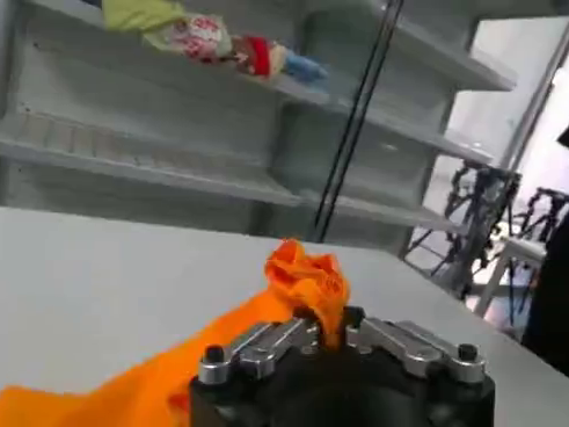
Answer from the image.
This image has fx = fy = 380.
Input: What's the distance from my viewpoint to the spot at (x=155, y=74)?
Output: 1368 millimetres
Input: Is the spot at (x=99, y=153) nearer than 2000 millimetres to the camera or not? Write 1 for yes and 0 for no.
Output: 1
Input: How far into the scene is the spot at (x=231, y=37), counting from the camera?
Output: 1067 millimetres
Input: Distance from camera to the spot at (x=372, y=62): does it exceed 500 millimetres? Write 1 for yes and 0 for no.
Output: 1
